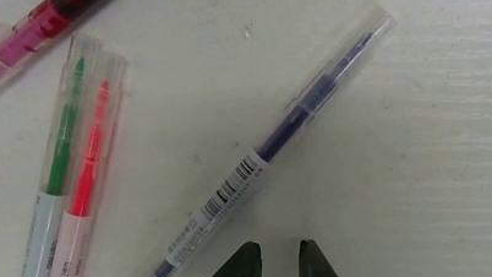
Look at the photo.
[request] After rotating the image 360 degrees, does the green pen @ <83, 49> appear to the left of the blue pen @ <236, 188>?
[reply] yes
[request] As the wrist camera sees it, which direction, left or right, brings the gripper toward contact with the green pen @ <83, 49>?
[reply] left
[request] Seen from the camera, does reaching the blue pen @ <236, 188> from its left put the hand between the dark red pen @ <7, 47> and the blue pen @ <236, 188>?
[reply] yes
